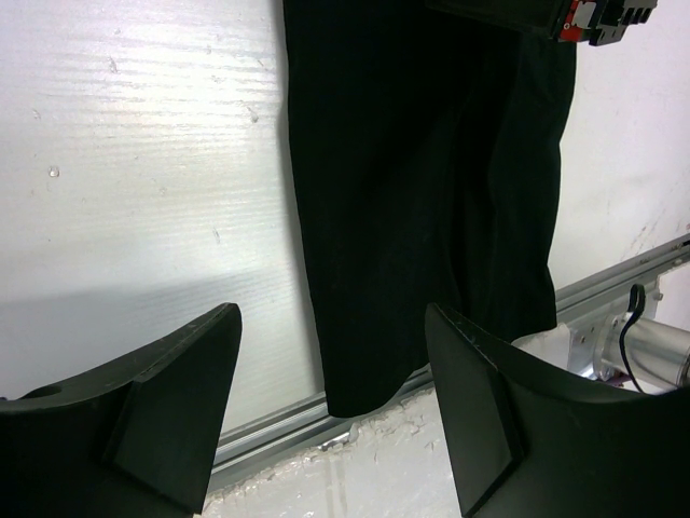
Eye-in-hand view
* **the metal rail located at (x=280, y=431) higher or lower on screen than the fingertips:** lower
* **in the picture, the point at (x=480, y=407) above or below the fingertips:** below
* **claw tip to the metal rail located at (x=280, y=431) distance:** 13.2cm
